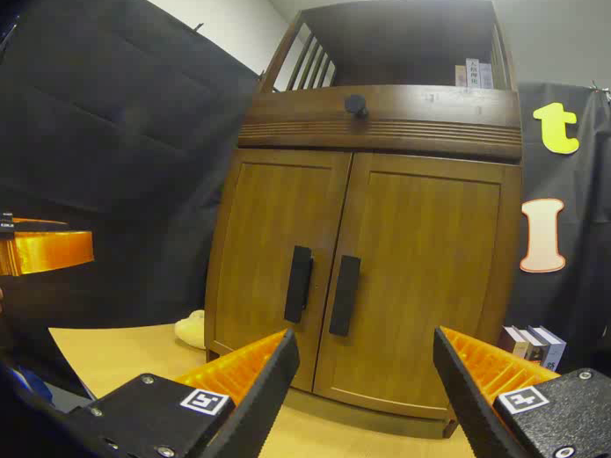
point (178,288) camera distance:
1.29 metres
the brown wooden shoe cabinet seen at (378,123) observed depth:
0.45 metres
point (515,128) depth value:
0.33 metres
